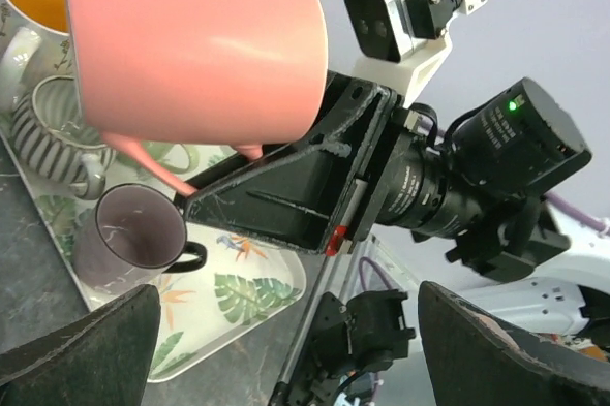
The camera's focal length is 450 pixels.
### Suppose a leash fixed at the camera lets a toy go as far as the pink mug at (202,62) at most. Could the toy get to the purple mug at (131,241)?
no

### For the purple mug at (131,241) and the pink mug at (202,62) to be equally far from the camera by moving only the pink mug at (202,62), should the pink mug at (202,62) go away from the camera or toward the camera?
away from the camera

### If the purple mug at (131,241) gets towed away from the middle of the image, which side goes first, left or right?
left

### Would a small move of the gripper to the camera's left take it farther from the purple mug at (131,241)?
no

